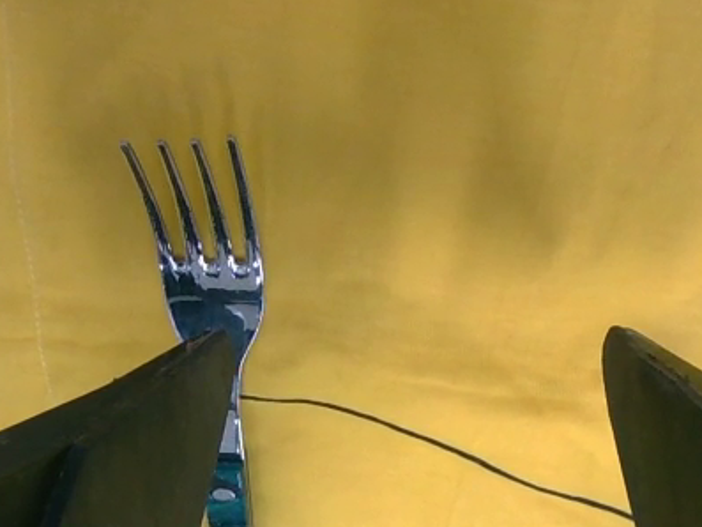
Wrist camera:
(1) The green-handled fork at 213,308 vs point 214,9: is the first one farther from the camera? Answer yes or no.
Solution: yes
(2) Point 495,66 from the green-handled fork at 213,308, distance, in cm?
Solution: 8.7 cm
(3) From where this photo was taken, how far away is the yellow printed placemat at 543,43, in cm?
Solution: 13.5 cm
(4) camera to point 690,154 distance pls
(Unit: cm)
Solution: 14.8 cm
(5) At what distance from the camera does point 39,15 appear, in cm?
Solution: 13.5 cm
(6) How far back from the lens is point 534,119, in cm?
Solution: 14.4 cm
